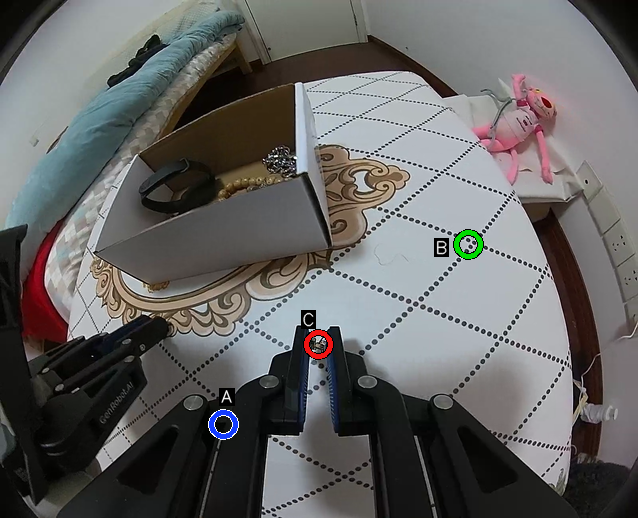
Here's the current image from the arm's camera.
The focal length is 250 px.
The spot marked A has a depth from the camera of 61mm.
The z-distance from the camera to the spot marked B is 141mm.
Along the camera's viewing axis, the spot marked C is 139mm out.
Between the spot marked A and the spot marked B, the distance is 165mm.
